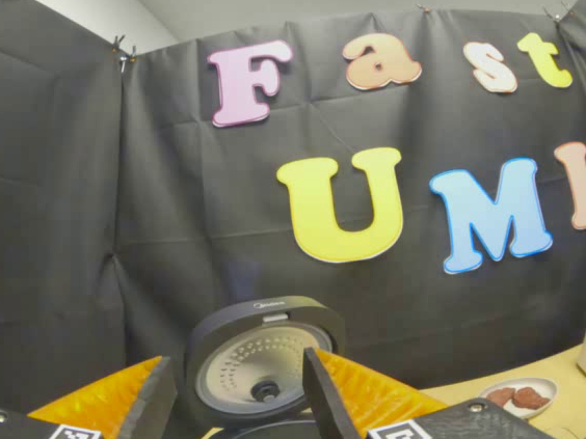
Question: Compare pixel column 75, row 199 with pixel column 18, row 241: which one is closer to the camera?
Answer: pixel column 18, row 241

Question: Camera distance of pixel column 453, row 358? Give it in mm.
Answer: 797

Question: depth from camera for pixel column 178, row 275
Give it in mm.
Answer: 912

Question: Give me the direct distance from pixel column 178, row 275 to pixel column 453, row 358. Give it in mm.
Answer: 851

